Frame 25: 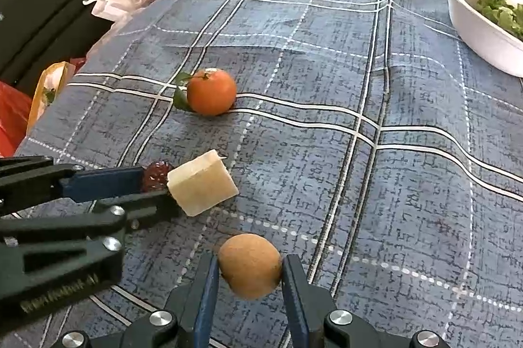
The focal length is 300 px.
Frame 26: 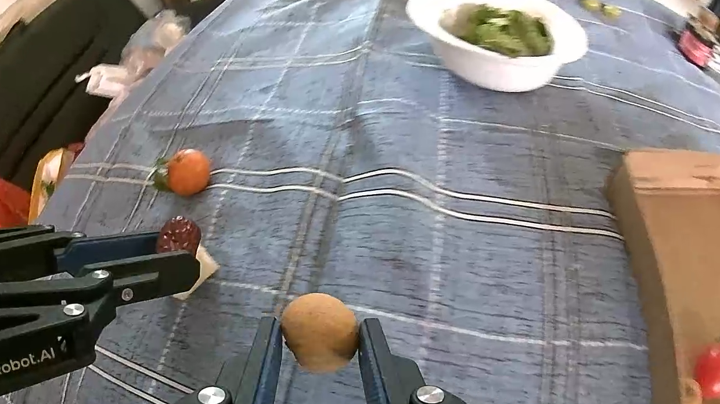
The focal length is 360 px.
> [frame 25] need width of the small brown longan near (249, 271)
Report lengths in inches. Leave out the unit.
0.9
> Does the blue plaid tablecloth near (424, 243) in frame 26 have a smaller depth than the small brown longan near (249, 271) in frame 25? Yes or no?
No
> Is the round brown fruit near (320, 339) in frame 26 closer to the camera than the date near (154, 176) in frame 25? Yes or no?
Yes
